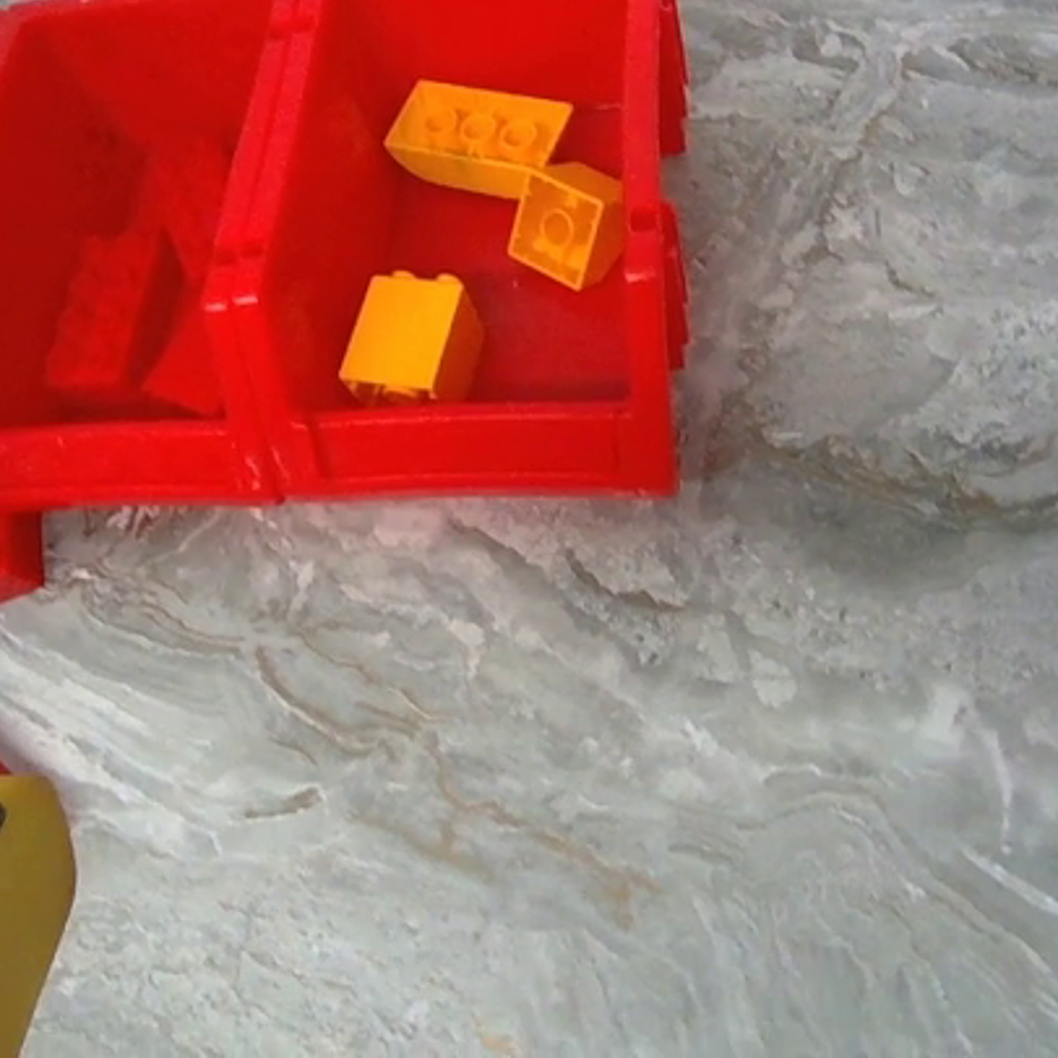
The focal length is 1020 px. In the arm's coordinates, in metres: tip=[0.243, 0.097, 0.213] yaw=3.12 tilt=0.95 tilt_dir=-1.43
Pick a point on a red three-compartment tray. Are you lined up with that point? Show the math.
Red three-compartment tray: at (462, 446)
Spot straight below the gripper: (741, 918)
Error right in the picture ≈ -0.065 m
Error up in the picture ≈ 0.124 m
Picture right, in the arm's axes = (cos(yaw), sin(yaw)) = (cos(3.12), sin(3.12)) = (-1.000, 0.022)
Picture up, in the arm's axes = (-sin(yaw), cos(yaw)) = (-0.022, -1.000)
Move = error right × picture right + error up × picture up = -0.065 × (-1.000, 0.022) + 0.124 × (-0.022, -1.000) = (0.062, -0.125) m
Goal = tip + move = (0.243, 0.097) + (0.062, -0.125) = (0.305, -0.028) m
Length of the move = √(0.062² + (-0.125)²) = 0.140 m
Lined up (within 0.02 m)? 0.140 ≥ 0.02, so no
